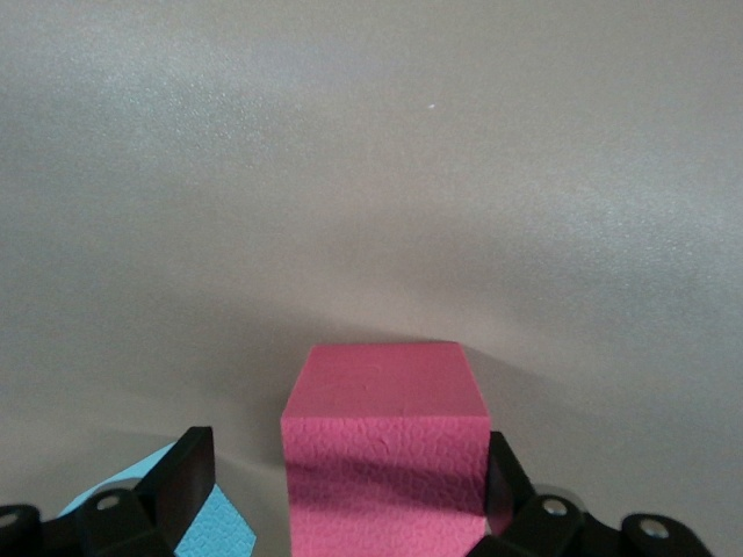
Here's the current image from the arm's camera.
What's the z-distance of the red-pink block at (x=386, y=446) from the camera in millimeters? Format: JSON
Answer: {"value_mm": 128}
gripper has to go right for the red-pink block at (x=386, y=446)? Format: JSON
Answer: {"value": true}
